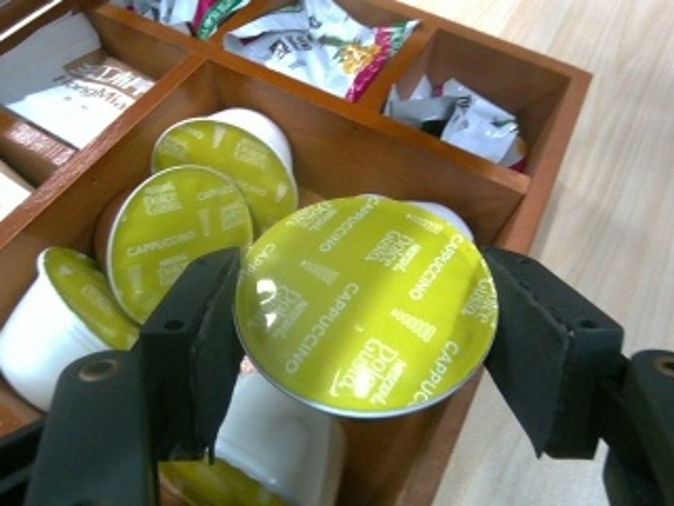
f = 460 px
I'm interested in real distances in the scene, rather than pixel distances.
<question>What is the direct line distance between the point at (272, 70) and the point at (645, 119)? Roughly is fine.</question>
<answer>20 cm</answer>
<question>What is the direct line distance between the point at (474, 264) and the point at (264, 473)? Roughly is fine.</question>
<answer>7 cm</answer>
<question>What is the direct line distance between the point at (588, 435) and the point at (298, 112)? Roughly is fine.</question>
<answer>13 cm</answer>
